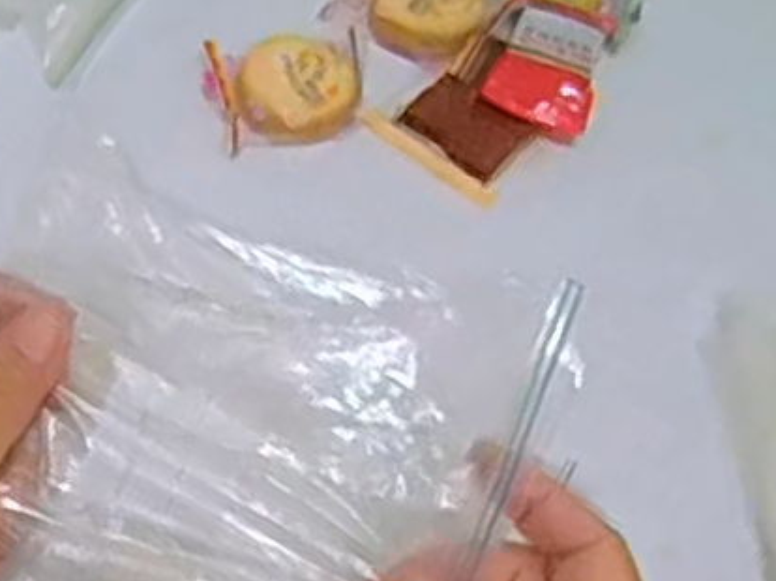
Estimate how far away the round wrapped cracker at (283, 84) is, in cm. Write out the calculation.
Opposite edges: (205, 92), (364, 92)
Physical size ~ 6.7 cm
Apparent size = 364 - 205 = 159 px
Focal length ~ 1170 px
Depth = focal length * physical size / apparent size = 1170 * 6.7 / 159 = 49.3 cm
